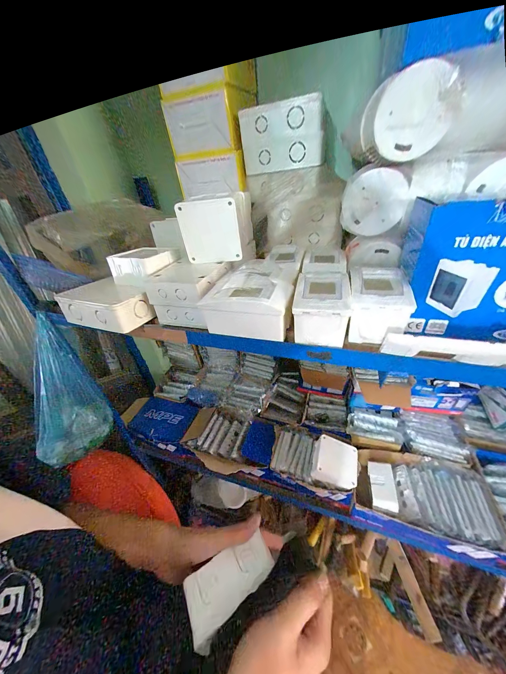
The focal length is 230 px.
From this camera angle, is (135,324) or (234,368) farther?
(234,368)

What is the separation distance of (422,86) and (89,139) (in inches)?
27.87

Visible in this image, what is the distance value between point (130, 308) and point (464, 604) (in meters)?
1.379

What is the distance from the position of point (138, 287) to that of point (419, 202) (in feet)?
1.561

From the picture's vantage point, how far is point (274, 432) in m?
0.738

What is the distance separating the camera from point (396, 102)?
0.299 meters

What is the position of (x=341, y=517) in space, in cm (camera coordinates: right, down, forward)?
(23.0, 47.0, 61.1)

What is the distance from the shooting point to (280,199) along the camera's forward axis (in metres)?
0.504

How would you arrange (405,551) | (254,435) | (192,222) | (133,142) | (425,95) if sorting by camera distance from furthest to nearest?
(405,551)
(254,435)
(133,142)
(192,222)
(425,95)

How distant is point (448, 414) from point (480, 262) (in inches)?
25.42

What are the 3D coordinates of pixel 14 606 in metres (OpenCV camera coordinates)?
(-0.184, 0.208, 0.181)

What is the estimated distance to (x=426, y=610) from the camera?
801 mm

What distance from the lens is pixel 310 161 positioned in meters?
0.473

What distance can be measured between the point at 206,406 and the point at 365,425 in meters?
0.522

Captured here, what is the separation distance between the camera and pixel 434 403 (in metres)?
0.700

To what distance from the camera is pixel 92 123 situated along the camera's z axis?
1.730 ft

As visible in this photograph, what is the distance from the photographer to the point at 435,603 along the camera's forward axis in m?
0.825

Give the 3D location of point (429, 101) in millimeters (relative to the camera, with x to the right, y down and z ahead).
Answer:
(223, -298, 297)

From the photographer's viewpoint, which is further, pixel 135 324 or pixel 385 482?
pixel 385 482

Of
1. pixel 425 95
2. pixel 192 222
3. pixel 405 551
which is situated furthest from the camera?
pixel 405 551

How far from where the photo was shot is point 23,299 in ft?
1.617

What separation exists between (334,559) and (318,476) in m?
0.466

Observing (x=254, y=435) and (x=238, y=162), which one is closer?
(x=238, y=162)
